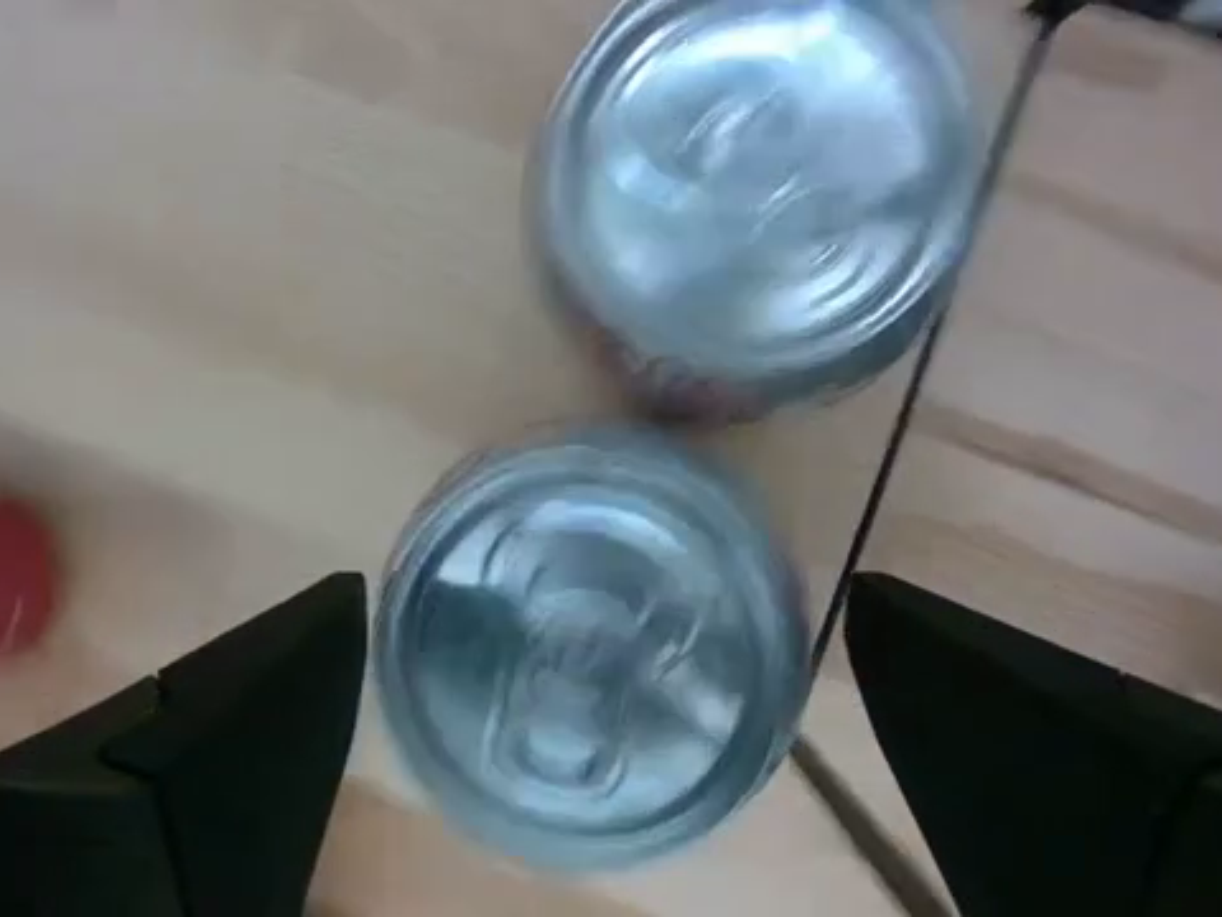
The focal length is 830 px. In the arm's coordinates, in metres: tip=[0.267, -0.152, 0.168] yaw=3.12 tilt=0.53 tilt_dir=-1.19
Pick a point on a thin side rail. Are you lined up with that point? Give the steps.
Thin side rail: pixel (899, 434)
Going straight down, the gripper lands at: (609, 610)
Offset right in the image ≈ 0.066 m
Offset up in the image ≈ 0.045 m
Image right, in the arm's axes = (cos(yaw), sin(yaw)) = (cos(3.12), sin(3.12)) = (-1.000, 0.022)
Image up, in the arm's axes = (-sin(yaw), cos(yaw)) = (-0.022, -1.000)
Move = offset right × image right + offset up × image up = 0.066 × (-1.000, 0.022) + 0.045 × (-0.022, -1.000) = (-0.067, -0.044) m
Target = tip + move = (0.267, -0.152) + (-0.067, -0.044) = (0.200, -0.196) m
Length of the move = √((-0.067)² + (-0.044)²) = 0.080 m
Lined up (within 0.02 m)? 0.080 ≥ 0.02, so no
